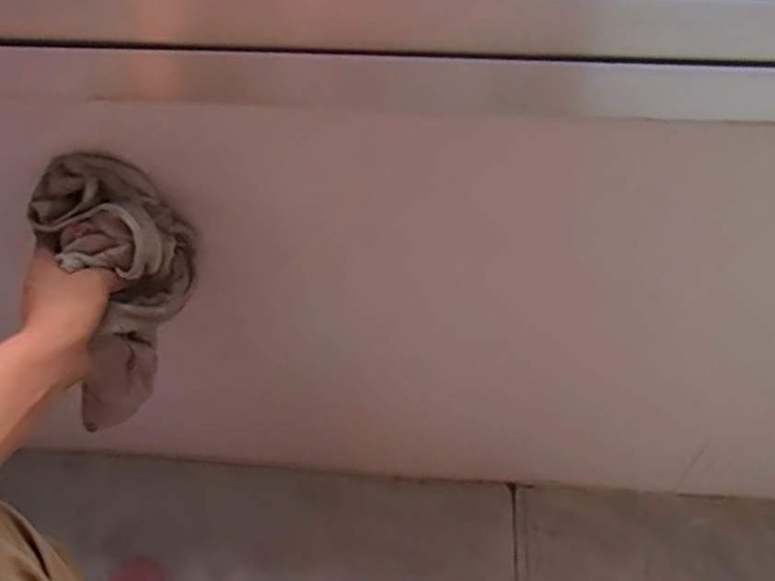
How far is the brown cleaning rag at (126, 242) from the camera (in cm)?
61.3
